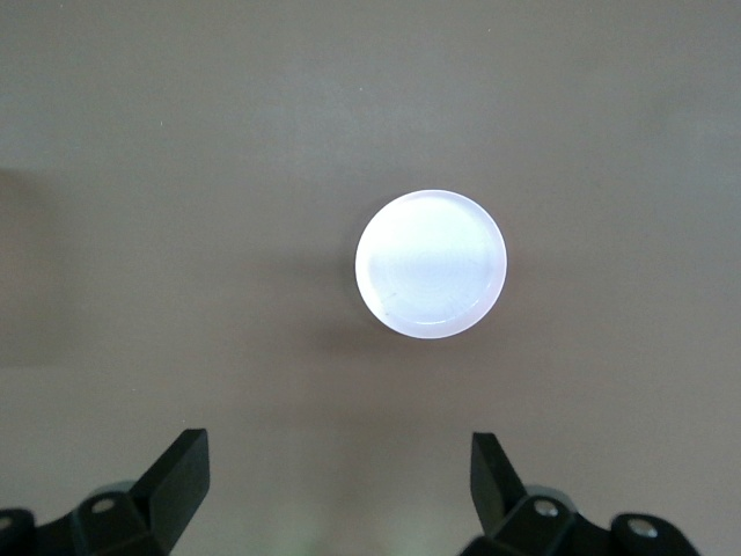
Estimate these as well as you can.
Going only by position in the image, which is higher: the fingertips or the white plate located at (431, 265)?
The white plate located at (431, 265) is higher in the image.
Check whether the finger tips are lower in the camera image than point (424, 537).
No.
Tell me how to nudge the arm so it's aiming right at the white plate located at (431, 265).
Lining up the fingers on the white plate located at (431, 265) means moving them 3.4in to the right and 1.2in up.
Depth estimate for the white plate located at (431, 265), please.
The distance from the camera to the white plate located at (431, 265) is 22.0in.
